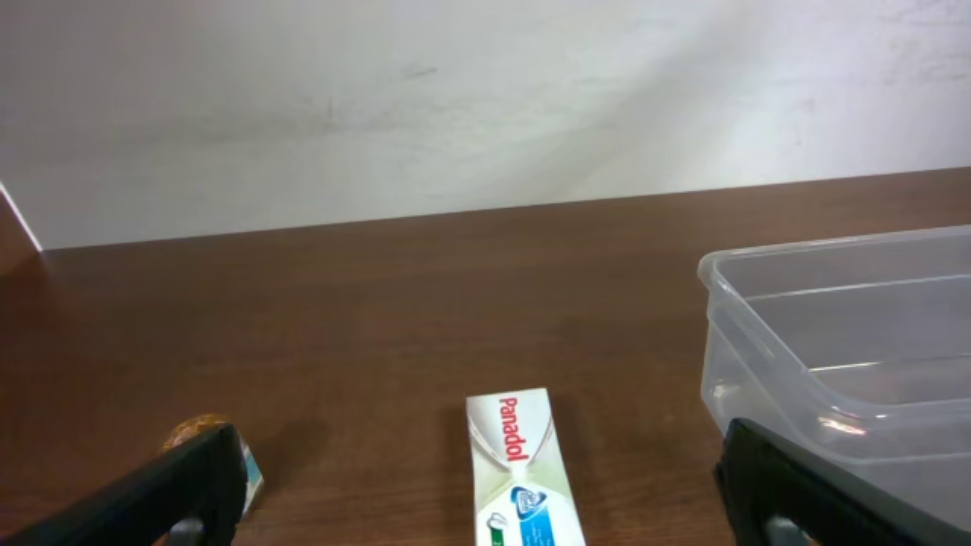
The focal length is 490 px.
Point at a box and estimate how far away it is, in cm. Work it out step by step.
Location: (524, 498)
Opposite edges: (474, 472), (563, 466)
Size in the image = √((563 − 474)² + (472 − 466)²) = 89 px
Real size ≈ 4.6 cm
Depth = focal length × real size / size in the image = 490 × 4.6 / 89 = 25.3 cm
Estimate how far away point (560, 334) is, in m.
0.392
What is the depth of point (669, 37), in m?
0.534
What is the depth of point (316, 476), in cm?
29.2
